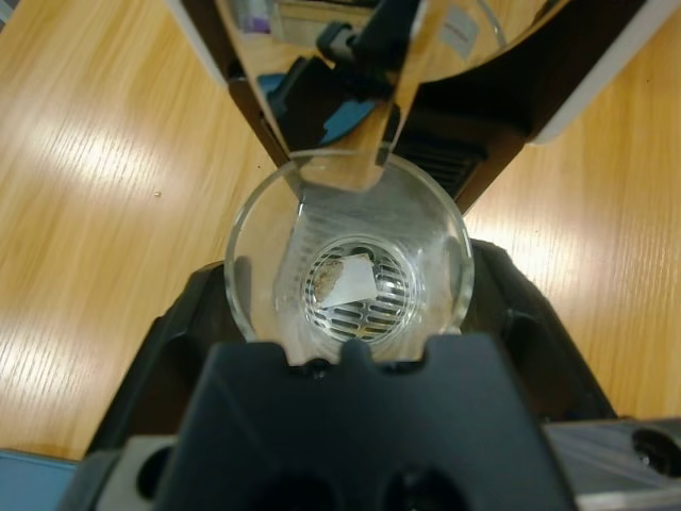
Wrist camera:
[INFO] the surface at column 623, row 259 depth from viewpoint: 19.0 centimetres.
[INFO] the surface at column 149, row 302 depth from viewpoint: 20.1 centimetres.
[INFO] the surface at column 551, row 296 depth from viewpoint: 18.9 centimetres.
[INFO] the surface at column 517, row 190 depth from viewpoint: 20.2 centimetres.
